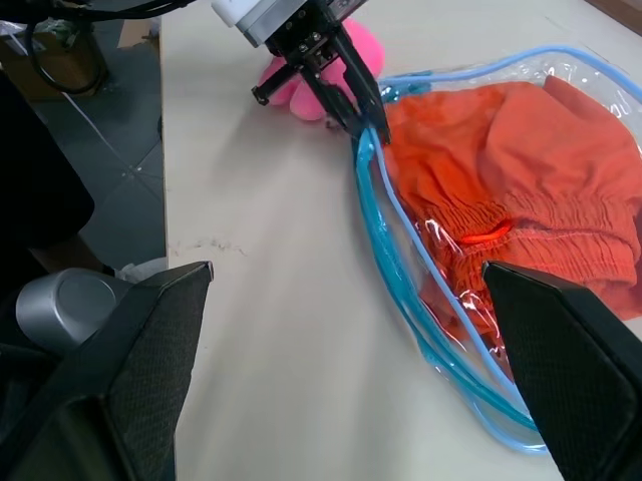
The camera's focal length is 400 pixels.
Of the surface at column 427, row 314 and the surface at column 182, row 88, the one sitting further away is the surface at column 182, row 88.
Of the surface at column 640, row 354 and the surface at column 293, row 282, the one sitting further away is the surface at column 293, row 282.
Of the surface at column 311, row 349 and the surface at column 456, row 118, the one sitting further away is the surface at column 456, row 118.
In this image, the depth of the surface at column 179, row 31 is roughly 474 millimetres.
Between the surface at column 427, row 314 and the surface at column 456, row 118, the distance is 151 millimetres.
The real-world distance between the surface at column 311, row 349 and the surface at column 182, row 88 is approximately 307 millimetres.
